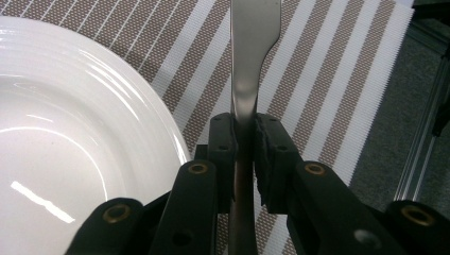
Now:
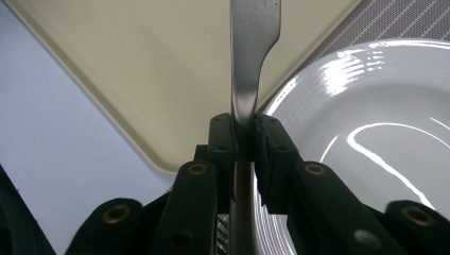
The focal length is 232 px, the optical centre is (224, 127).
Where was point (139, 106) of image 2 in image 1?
out of view
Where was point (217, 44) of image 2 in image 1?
out of view
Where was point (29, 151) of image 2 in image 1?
out of view
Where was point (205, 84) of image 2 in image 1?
out of view
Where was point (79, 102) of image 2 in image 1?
out of view
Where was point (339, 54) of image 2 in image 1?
out of view
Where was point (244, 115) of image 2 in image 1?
moved
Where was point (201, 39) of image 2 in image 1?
out of view
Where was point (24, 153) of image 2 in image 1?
out of view
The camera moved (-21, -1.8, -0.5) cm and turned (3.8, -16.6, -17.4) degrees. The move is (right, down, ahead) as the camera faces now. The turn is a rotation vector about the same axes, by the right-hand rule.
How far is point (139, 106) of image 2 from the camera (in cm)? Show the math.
Same point in image 1: out of view, so can't triangulate
Depth ≈ 21.5 cm
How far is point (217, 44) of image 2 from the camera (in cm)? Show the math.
Same point in image 1: out of view, so can't triangulate
Depth ≈ 21.8 cm
